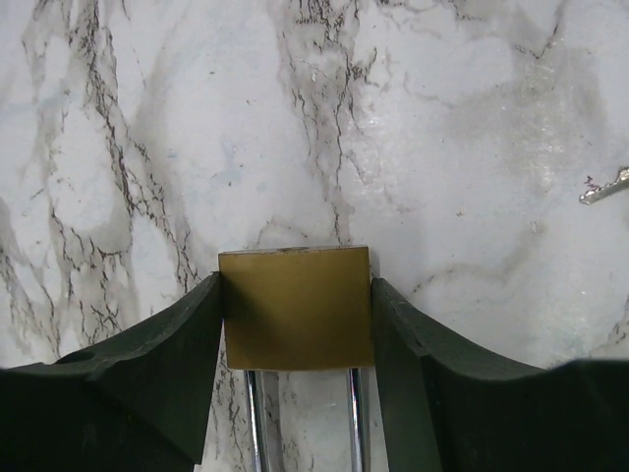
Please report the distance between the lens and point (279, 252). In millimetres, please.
~142 mm

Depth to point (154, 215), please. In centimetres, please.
~18.5 cm

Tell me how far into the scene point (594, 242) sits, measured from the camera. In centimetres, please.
~13.3 cm

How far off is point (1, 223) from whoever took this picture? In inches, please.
~8.4 in

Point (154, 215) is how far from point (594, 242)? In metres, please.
~0.183 m

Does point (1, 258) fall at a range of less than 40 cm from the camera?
yes

